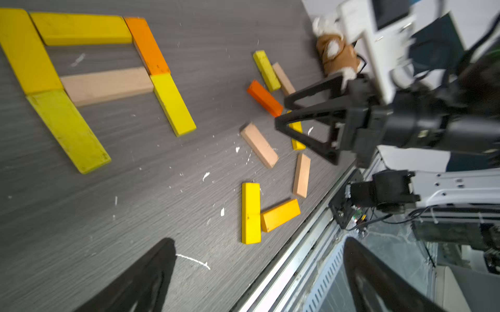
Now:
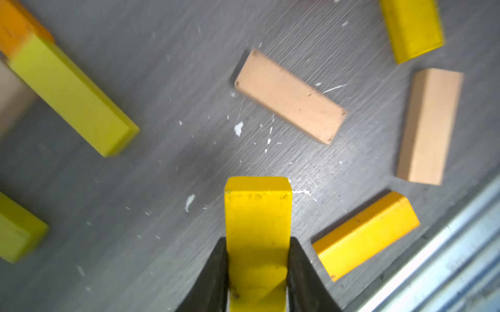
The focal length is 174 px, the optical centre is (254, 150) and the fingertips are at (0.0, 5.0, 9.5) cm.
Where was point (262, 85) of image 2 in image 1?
[253, 135]
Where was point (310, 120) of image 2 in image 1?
[266, 155]
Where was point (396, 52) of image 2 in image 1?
[293, 145]
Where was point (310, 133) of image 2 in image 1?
[266, 160]
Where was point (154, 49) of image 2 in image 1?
[211, 103]
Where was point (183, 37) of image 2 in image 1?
[224, 105]
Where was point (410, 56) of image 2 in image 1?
[297, 148]
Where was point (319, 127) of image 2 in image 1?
[269, 159]
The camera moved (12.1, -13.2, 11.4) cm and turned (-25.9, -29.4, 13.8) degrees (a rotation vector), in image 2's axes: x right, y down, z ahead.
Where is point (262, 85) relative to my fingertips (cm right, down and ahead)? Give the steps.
In image 1: (253, 135)
Lens distortion: small
Without the rotation = (253, 135) rotated by (25.9, 29.4, -13.8) degrees = (343, 23)
Disparity in x = 343 − 262 = 81 px
Pixels from centre = 343 − 254 = 89 px
Depth = (focal length × move right − pixels from centre × move ahead) ÷ disparity = (174 × 12.1 − 89 × 11.4) ÷ 81 = (2105.4 − 1014.6) ÷ 81 = 1090.8 ÷ 81 = 13.5 cm
Right of the camera ≈ 0.6 cm
Down from the camera ≈ -4.8 cm
From the fingertips = (right, down, depth) − fingertips = (0.6, -4.8, 13.5) − (0.0, 5.0, 9.5) = (0.6, -9.8, 4.0) cm
Between the fingers? no
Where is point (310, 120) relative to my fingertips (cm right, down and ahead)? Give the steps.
In image 1: (266, 155)
Lens distortion: small
Without the rotation = (266, 155) rotated by (25.9, 29.4, -13.8) degrees = (366, 45)
Disparity in y = 45 − 120 = -75 px
Pixels from centre = 45 − 150 = -105 px
Depth = (focal length × move down − pixels from centre × move ahead) ÷ disparity = (174 × (-13.2) − (-105) × 11.4) ÷ (-75) = (-2296.8 − (-1197)) ÷ (-75) = -1099.8 ÷ (-75) = 14.7 cm
Right of the camera ≈ 4.7 cm
Down from the camera ≈ -2.3 cm
From the fingertips = (right, down, depth) − fingertips = (4.7, -2.3, 14.7) − (0.0, 5.0, 9.5) = (4.7, -7.3, 5.2) cm
Between the fingers? no
